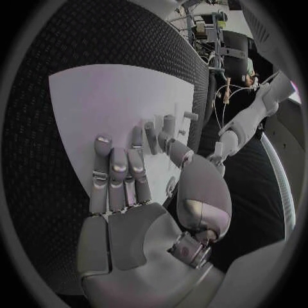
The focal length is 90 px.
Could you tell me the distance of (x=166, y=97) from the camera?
173mm

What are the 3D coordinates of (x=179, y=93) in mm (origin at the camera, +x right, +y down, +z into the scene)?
(79, -134, 211)

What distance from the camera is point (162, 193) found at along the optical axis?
0.315 metres

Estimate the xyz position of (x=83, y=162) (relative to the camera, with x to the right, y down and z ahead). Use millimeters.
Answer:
(-83, 8, 86)

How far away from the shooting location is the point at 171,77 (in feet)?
0.550

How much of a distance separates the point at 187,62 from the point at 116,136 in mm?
297

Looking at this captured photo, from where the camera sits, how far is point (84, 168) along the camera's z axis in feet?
0.294

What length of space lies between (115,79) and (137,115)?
2.19 inches

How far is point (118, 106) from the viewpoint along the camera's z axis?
10.4 cm

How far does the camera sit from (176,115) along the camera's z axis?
0.731 feet

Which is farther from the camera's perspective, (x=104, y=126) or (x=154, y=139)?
(x=154, y=139)

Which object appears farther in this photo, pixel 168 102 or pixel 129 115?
pixel 168 102

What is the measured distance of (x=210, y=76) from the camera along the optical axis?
3.078ft

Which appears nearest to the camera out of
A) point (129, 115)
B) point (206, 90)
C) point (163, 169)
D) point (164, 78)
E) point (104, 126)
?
point (104, 126)

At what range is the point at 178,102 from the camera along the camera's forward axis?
0.218 meters

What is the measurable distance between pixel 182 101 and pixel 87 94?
0.241 metres

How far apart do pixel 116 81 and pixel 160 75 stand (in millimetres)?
93
